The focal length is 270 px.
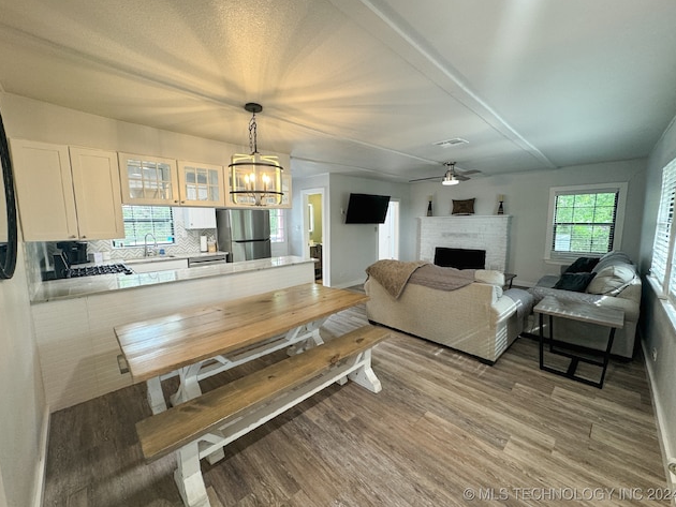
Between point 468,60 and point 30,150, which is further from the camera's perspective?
point 30,150

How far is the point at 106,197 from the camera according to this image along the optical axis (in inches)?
98.1

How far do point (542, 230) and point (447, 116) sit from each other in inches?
166

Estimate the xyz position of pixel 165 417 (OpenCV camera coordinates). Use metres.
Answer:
(-0.90, 0.86, 1.44)

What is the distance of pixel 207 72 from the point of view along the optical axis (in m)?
1.73

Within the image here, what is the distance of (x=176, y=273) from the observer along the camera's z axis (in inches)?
117

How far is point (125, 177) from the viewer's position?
8.49ft

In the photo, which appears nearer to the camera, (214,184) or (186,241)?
(214,184)

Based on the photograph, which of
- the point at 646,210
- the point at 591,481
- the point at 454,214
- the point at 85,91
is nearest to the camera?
the point at 591,481

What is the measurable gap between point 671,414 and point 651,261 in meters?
2.18

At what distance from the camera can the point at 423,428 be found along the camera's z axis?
6.37 feet

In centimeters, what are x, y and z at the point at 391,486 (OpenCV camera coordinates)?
(30, 130, 153)

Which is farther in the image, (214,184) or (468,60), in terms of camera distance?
(214,184)

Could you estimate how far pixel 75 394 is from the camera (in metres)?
2.25

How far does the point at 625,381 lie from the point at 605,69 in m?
2.56

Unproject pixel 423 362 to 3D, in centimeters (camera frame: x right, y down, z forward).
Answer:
(87, 111, 278)

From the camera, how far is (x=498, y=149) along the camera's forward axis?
3.67m

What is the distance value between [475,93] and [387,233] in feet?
17.7

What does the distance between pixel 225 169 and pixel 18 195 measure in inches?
67.4

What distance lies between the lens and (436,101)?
7.11 feet

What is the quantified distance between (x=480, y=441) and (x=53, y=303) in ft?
10.7

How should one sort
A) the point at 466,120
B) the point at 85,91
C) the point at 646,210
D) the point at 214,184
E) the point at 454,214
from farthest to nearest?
the point at 454,214, the point at 646,210, the point at 214,184, the point at 466,120, the point at 85,91

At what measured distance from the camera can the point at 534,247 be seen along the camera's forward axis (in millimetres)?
5421
